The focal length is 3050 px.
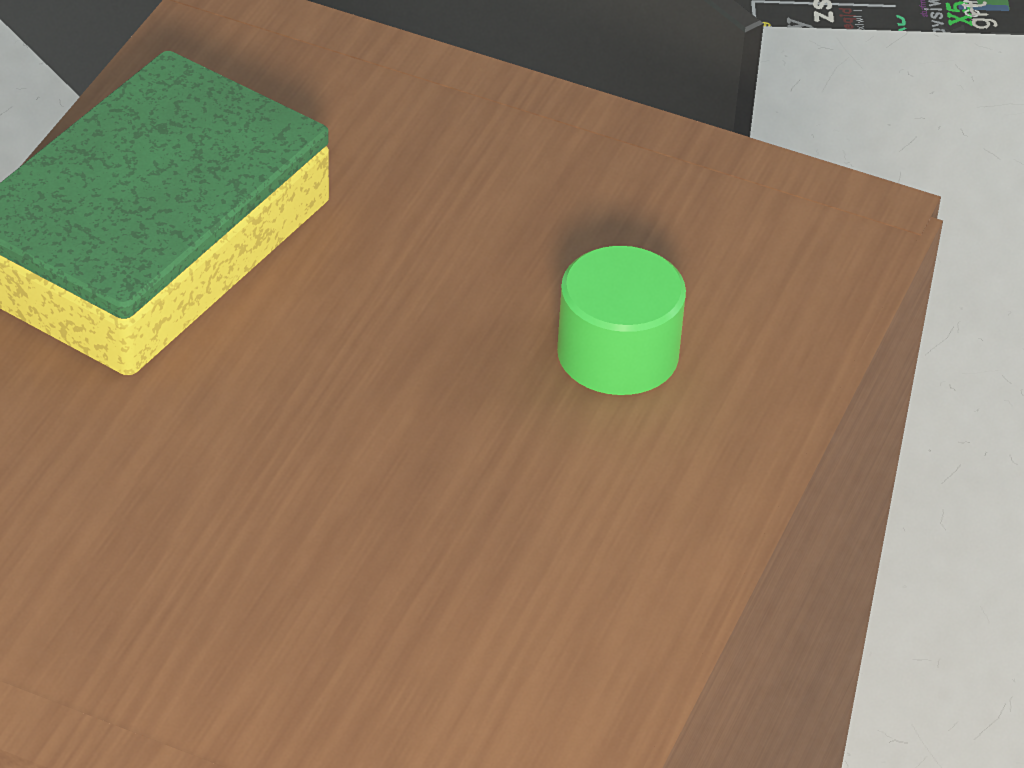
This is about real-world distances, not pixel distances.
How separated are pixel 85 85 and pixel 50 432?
0.653m

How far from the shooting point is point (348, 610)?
2.403 feet

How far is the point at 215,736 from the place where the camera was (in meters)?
0.704

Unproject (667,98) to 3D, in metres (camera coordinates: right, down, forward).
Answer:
(0.052, -0.095, 1.011)

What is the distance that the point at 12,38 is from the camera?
165.5 centimetres

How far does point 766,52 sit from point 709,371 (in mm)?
898

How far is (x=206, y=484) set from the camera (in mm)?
760

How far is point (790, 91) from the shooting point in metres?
1.648

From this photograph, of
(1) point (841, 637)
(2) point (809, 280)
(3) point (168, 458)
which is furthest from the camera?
(1) point (841, 637)

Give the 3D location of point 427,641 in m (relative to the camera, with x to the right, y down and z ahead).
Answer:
(-0.020, 0.061, 0.727)

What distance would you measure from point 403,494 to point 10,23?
741 mm

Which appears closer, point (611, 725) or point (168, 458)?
point (611, 725)

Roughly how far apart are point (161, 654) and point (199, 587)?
0.022 m

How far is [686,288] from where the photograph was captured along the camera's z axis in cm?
81.7

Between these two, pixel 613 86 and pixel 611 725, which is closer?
pixel 611 725

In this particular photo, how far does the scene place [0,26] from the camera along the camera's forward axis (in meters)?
1.662

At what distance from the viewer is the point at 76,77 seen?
1406mm

